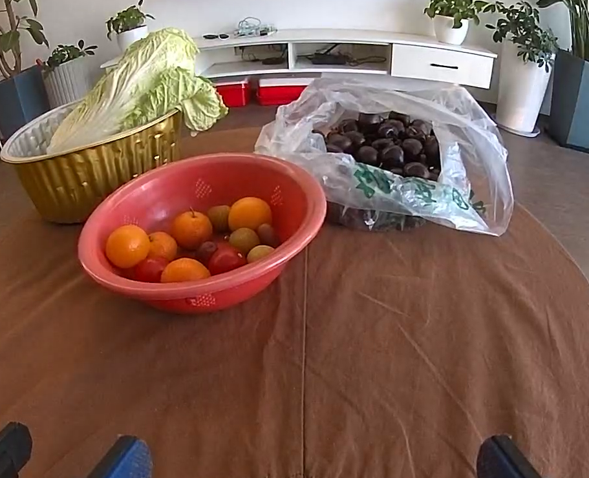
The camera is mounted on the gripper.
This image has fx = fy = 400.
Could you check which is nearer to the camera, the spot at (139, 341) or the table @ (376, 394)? the table @ (376, 394)
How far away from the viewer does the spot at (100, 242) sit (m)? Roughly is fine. about 0.29 m
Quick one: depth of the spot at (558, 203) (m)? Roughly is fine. about 1.35 m
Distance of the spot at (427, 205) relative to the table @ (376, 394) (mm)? about 177 mm
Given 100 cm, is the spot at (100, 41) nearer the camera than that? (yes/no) no
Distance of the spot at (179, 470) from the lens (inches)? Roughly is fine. about 7 in
